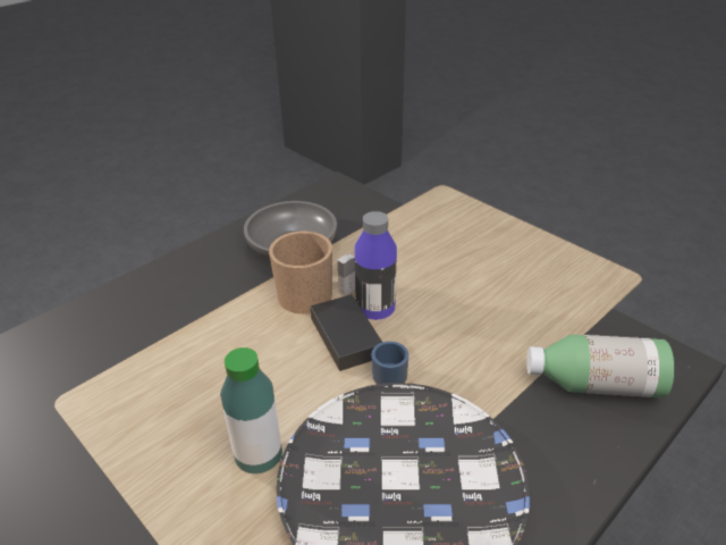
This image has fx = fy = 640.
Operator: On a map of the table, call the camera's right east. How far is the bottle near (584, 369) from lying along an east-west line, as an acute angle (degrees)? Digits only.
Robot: 6
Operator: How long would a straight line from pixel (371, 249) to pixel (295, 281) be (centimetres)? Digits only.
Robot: 10.6
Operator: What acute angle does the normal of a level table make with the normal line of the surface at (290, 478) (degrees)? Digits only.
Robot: 24
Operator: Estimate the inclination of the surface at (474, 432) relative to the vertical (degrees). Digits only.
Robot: 73
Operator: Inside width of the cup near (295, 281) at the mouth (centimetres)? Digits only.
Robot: 7.0
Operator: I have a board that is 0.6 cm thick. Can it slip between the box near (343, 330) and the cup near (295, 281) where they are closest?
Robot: yes
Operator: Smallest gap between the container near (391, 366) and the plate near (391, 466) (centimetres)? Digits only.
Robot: 0.6
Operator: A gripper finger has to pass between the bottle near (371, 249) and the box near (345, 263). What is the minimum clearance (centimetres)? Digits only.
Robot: 1.7
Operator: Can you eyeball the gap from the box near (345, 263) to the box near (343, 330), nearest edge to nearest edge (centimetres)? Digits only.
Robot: 2.5
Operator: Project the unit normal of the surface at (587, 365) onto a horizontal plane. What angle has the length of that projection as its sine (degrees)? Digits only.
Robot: 47
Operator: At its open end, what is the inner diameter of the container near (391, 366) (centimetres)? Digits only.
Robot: 3.4
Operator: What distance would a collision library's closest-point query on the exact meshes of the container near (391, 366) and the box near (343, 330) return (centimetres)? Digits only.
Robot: 0.8
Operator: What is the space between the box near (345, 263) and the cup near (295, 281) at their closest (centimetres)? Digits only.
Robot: 0.7
